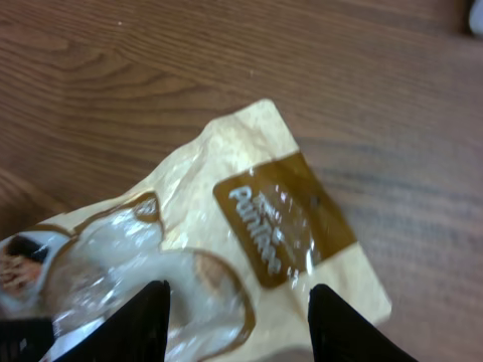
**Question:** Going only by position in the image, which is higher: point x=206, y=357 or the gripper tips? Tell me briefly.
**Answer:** The gripper tips are higher in the image.

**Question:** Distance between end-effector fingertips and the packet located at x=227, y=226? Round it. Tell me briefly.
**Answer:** From the end effector fingertips to the packet located at x=227, y=226 it is 4 inches.

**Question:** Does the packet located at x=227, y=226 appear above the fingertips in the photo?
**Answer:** Yes.

